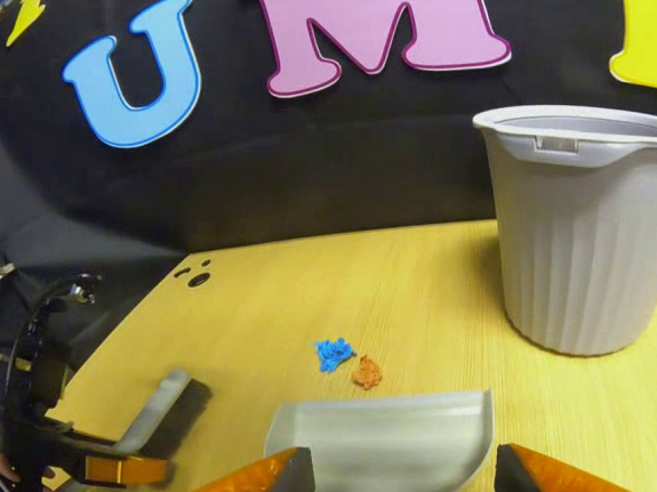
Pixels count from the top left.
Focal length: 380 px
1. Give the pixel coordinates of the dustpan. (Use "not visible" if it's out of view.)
(381,452)
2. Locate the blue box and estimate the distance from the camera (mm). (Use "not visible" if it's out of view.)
not visible
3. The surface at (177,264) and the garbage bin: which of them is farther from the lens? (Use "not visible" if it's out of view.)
the surface at (177,264)
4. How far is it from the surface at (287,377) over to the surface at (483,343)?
around 229 millimetres
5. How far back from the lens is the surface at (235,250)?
around 780 millimetres
